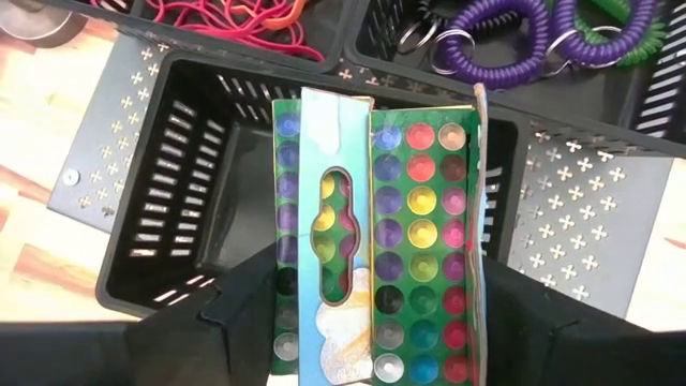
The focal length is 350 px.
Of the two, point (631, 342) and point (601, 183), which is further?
point (601, 183)

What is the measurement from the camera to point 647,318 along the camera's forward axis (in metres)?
0.289

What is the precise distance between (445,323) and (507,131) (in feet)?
0.290

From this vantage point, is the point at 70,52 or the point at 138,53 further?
the point at 70,52

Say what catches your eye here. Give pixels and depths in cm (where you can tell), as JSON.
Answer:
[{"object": "black mesh tray", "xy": [173, 193]}, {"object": "yellow-green card box", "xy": [375, 236], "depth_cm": 8.2}]

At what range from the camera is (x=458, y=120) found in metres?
0.082

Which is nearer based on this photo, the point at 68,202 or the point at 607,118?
the point at 607,118

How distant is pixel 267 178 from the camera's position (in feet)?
0.628

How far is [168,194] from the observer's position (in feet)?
0.527

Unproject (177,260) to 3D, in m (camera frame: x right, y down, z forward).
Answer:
(-0.080, 0.031, 0.169)

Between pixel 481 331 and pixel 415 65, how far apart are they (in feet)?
0.497

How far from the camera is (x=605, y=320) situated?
6.3 cm

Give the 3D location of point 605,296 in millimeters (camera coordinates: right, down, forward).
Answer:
(131, 50, 169)

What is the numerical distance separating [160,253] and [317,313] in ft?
0.365

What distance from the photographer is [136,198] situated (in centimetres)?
14.5

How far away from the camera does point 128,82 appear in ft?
0.674

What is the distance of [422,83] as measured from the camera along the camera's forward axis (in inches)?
5.40

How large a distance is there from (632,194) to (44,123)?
1.652 feet
